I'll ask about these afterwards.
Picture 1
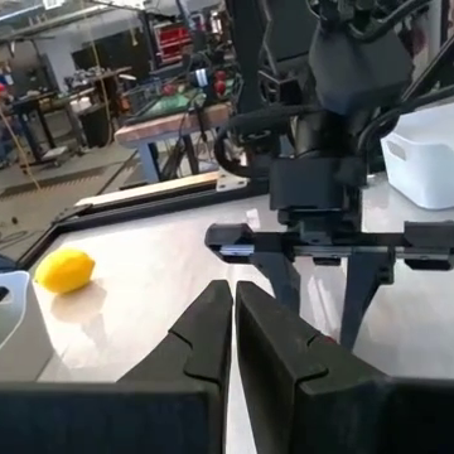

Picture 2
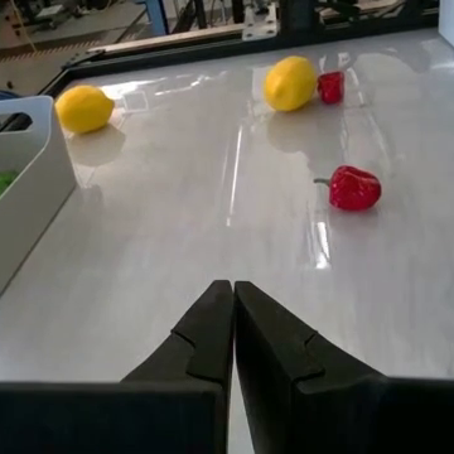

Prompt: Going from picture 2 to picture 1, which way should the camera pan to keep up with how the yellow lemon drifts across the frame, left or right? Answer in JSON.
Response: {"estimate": "left"}

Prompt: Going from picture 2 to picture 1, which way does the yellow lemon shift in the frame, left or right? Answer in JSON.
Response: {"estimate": "left"}

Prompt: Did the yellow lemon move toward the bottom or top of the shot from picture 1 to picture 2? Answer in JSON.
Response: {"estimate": "top"}

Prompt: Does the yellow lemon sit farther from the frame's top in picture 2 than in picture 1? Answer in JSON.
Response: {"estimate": "no"}

